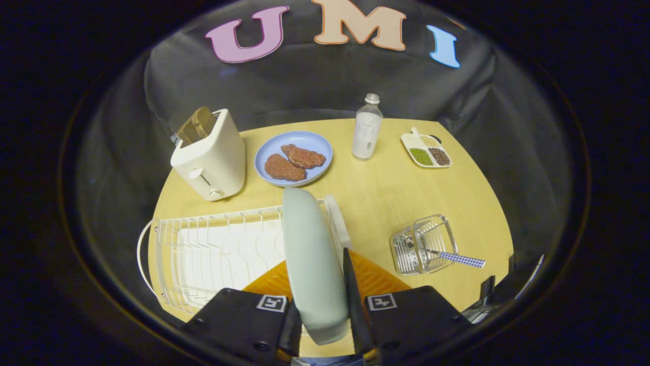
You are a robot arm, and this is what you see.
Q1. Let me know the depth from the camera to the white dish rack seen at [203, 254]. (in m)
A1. About 0.263 metres.

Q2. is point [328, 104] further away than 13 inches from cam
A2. Yep.

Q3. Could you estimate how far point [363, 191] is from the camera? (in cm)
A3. About 37.9 centimetres.

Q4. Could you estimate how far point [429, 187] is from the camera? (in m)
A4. About 0.388 metres.

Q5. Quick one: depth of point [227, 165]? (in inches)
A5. About 11.3 inches.

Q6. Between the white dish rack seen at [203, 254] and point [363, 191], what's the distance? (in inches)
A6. About 16.1 inches.

